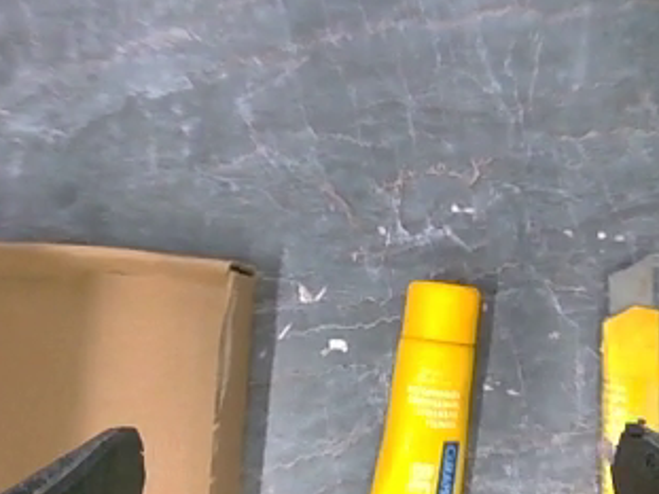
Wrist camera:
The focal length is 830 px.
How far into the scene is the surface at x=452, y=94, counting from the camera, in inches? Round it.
I'd estimate 14 in.
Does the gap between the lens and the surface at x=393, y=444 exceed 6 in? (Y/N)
Y
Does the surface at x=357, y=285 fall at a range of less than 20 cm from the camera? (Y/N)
N
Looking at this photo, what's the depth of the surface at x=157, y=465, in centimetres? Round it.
It's 35 cm away.
